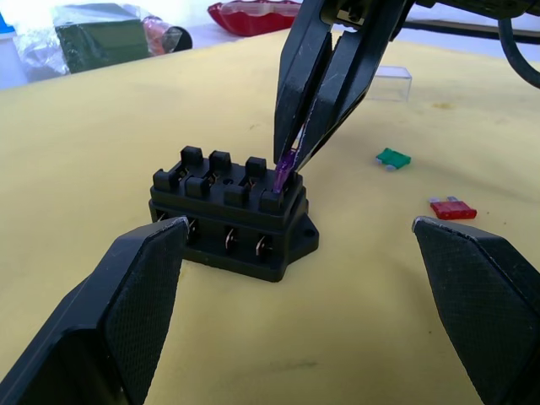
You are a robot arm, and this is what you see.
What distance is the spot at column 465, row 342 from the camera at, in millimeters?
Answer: 77 millimeters
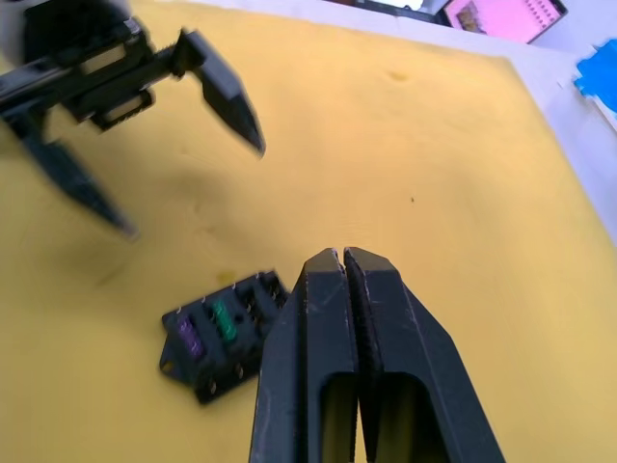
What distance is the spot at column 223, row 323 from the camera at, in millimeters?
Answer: 186 millimeters
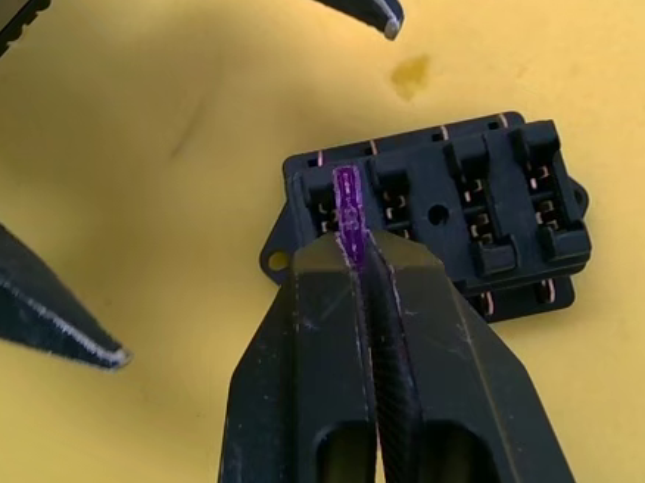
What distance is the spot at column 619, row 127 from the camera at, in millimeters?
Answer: 160 millimeters
